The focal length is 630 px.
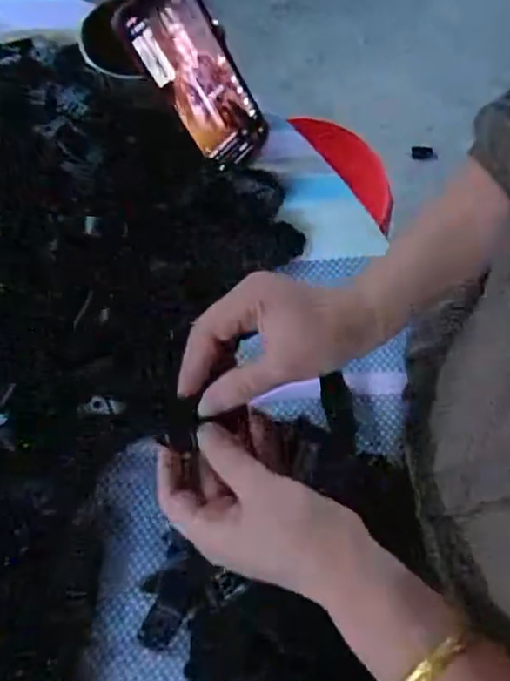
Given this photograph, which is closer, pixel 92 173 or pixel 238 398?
pixel 238 398

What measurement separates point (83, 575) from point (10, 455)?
97 mm

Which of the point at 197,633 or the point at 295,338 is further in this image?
the point at 197,633

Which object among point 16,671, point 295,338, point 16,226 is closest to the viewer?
point 295,338

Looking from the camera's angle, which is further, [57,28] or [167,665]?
[57,28]

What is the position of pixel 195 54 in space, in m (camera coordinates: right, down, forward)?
(-0.048, -0.239, 0.516)

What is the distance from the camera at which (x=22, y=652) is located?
0.438m

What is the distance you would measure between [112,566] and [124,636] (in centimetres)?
4.5

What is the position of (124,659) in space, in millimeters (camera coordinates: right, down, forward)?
(-84, 212, 451)

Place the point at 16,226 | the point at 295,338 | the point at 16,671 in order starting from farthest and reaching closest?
the point at 16,226 > the point at 16,671 > the point at 295,338

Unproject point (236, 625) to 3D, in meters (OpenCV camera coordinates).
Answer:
(-0.011, 0.200, 0.463)

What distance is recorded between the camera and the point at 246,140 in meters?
0.573

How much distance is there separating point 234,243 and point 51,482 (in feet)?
0.764

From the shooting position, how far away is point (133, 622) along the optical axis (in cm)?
45.7

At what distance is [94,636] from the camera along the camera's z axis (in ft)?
1.482

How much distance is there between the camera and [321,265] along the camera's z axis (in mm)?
548

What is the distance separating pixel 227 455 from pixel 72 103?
0.381 m

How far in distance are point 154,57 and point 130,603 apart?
0.408 meters

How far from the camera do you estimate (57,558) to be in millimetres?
456

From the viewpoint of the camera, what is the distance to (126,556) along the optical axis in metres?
0.466

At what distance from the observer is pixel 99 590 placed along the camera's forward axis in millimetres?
459

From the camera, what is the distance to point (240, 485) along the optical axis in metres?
0.350

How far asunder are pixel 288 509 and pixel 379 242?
0.282m
